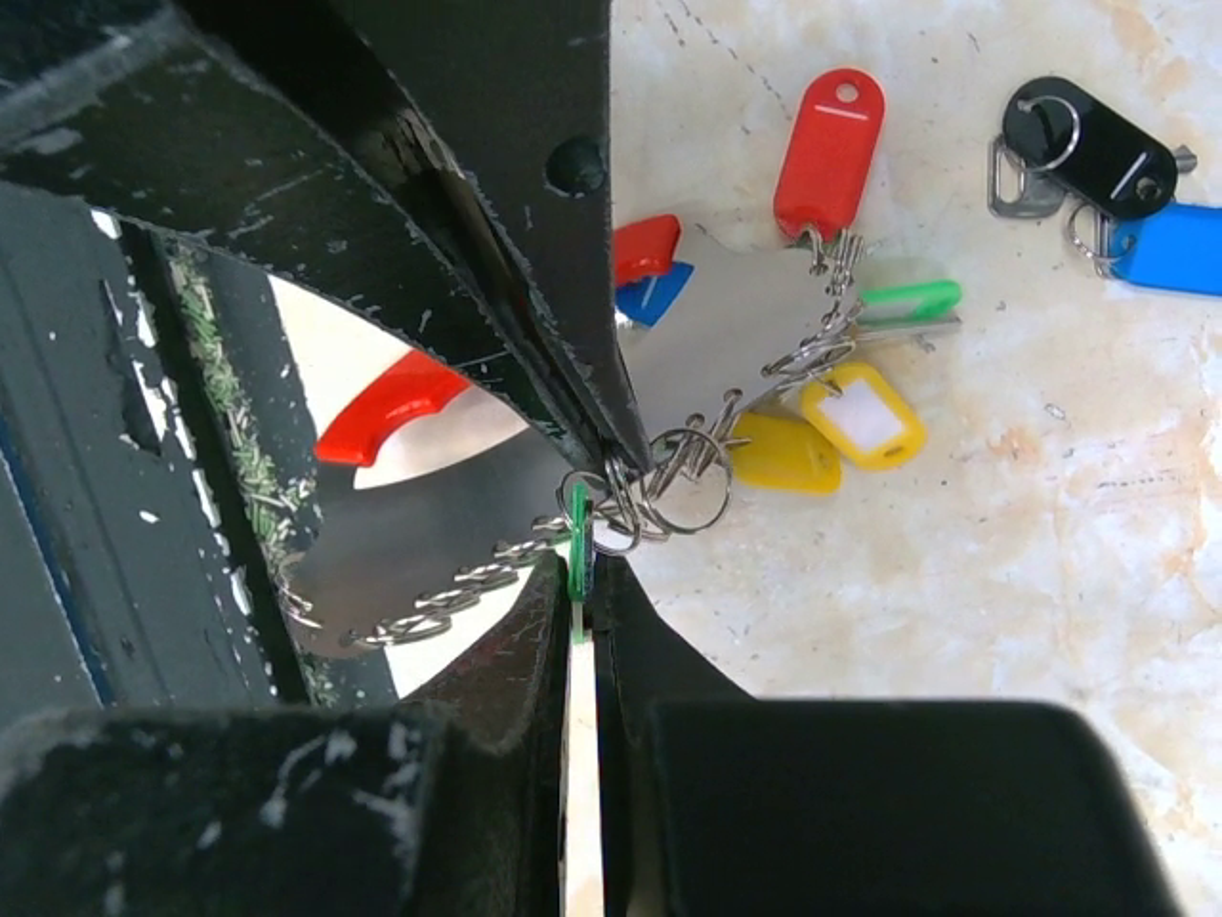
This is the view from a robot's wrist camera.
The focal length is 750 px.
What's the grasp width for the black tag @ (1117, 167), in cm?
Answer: 2.1
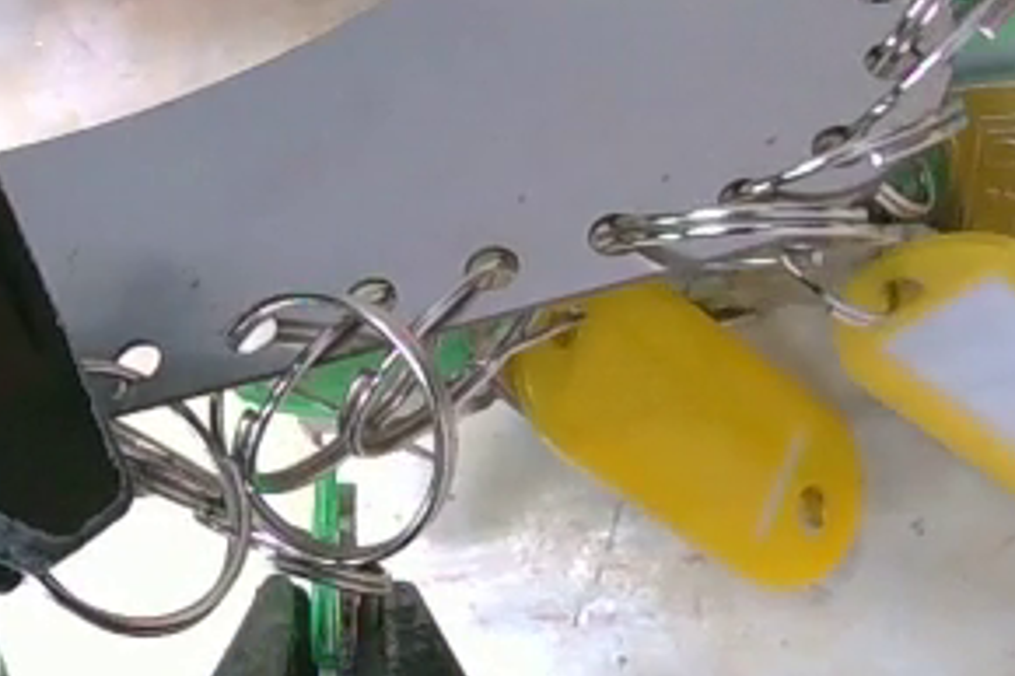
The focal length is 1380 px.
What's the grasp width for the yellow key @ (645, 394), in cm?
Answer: 2.1
